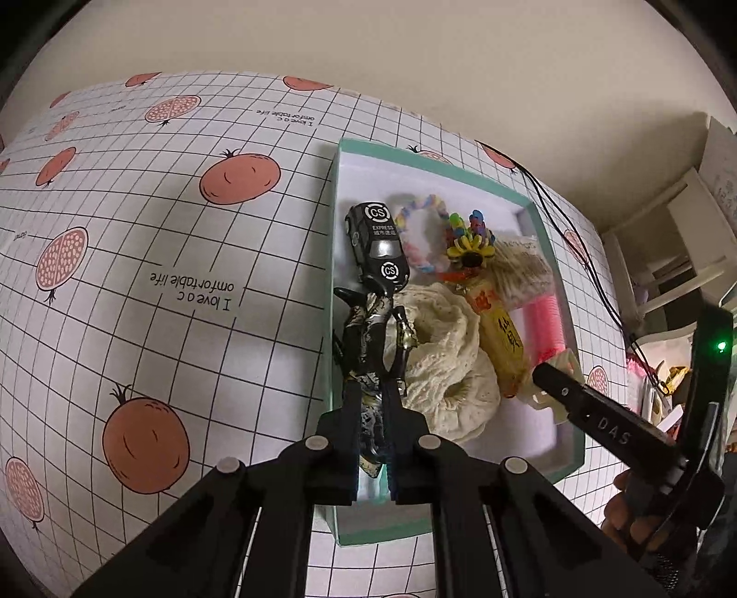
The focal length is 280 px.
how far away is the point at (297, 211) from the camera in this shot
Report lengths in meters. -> 0.205 meters.
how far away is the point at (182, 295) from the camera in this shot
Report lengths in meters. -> 0.158 meters.
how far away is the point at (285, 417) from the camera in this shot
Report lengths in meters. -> 0.156 meters.
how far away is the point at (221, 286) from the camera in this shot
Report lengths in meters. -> 0.169 meters.
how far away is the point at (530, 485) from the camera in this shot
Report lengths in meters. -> 0.058 meters.
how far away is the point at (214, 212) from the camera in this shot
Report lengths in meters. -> 0.183 meters.
